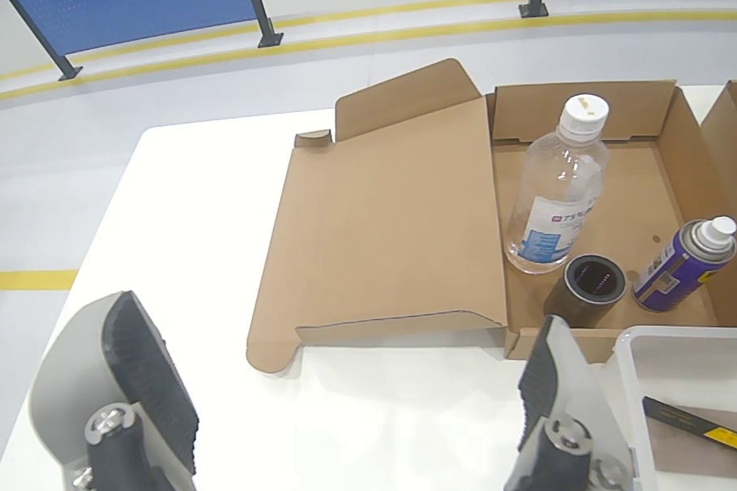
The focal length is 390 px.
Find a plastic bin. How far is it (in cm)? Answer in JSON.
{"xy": [730, 332], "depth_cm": 27.0}
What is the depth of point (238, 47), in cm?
231.7
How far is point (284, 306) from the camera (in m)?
0.444
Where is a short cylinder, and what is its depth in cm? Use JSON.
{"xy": [589, 289], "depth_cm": 34.5}
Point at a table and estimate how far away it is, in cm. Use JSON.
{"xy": [351, 406], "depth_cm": 38.8}
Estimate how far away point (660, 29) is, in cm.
175.3
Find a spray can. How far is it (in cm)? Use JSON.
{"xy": [682, 262], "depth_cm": 31.3}
